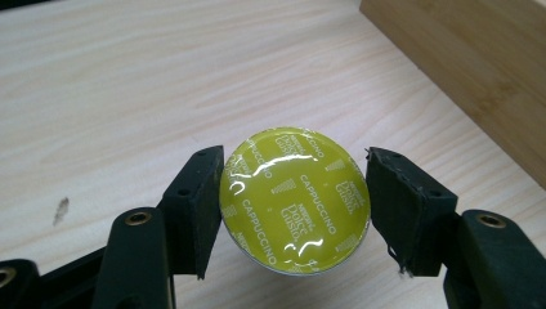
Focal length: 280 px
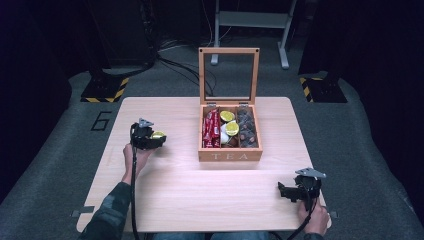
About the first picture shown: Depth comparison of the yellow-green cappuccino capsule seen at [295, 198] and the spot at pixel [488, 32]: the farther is the spot at pixel [488, 32].
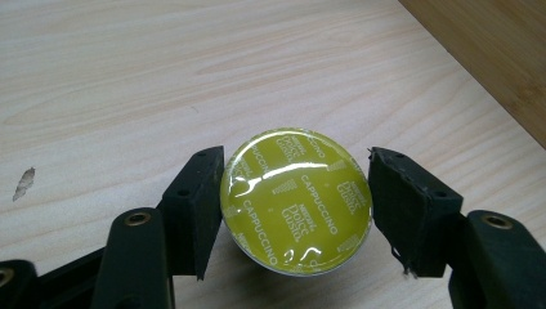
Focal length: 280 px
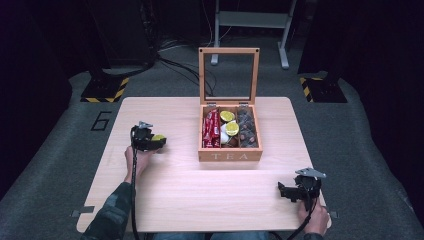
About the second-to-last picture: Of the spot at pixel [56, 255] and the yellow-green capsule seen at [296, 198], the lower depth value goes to the yellow-green capsule seen at [296, 198].
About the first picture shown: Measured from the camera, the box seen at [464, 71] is 19 centimetres away.
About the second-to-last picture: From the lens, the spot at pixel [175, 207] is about 7 centimetres away.
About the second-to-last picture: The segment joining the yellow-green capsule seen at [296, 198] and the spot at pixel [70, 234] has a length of 10 centimetres.
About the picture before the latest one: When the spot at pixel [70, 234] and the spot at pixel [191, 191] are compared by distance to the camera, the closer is the spot at pixel [191, 191].
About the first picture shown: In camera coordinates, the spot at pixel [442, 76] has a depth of 20 centimetres.
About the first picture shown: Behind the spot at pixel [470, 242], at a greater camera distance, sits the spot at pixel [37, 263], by 8 centimetres.
